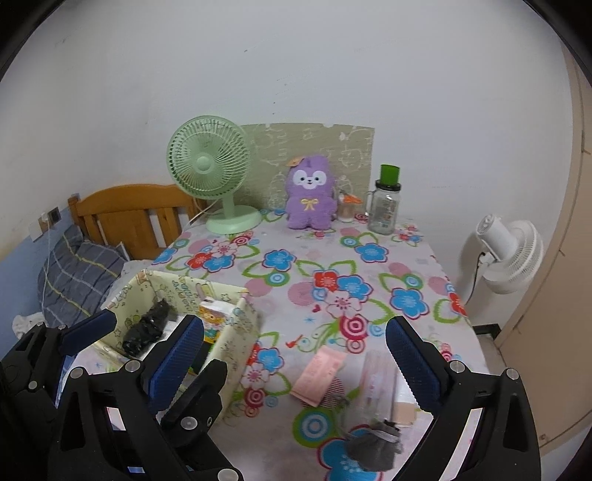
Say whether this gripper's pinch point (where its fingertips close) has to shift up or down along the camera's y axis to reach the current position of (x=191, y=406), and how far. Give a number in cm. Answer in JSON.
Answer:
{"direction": "down", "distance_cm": 2.8}

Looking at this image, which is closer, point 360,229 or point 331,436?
point 331,436

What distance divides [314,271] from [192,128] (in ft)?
1.387

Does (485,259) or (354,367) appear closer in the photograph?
(354,367)

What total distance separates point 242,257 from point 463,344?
19.09 inches

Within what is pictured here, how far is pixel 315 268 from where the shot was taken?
0.474m

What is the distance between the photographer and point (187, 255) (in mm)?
523

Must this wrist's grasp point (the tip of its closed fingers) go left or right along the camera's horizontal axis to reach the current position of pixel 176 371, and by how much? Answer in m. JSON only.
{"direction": "left", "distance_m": 0.049}

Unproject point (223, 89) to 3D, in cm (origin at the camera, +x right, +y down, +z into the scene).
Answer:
(-21.9, -50.9, 54.7)

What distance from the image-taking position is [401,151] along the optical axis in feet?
1.959

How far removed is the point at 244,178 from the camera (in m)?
0.524

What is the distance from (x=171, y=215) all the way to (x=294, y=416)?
2.664 ft

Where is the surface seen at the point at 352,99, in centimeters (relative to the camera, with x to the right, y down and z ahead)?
(16.8, -44.7, 53.6)

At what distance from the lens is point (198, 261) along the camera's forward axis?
0.503m

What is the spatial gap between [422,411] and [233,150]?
1.937 feet

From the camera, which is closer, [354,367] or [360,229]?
[354,367]

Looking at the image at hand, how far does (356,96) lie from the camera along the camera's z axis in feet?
1.734

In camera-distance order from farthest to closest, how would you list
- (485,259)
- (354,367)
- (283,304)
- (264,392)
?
(485,259), (283,304), (354,367), (264,392)

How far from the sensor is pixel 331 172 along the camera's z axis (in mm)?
628

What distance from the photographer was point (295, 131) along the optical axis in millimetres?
612

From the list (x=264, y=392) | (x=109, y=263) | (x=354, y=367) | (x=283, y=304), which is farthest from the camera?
(x=109, y=263)

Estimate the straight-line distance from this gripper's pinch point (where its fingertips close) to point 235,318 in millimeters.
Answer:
137

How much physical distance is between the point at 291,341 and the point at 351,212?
0.445 m

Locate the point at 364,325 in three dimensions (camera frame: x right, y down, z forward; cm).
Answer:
(11.3, 11.5, 34.4)

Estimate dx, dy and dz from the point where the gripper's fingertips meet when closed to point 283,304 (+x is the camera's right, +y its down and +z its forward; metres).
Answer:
(-0.020, 0.052, 0.259)

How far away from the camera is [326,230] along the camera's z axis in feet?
2.028

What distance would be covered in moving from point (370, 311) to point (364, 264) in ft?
0.458
